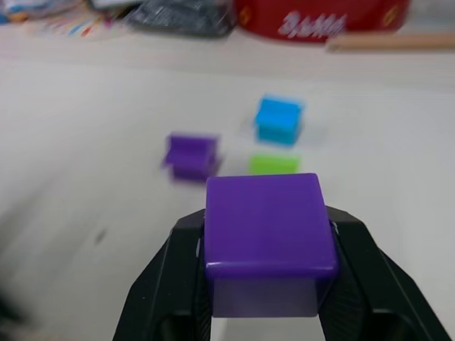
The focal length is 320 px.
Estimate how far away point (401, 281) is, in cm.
6.1
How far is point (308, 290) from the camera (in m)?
0.071
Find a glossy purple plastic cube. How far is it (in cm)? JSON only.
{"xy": [264, 244], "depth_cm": 7.1}
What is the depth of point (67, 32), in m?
0.488
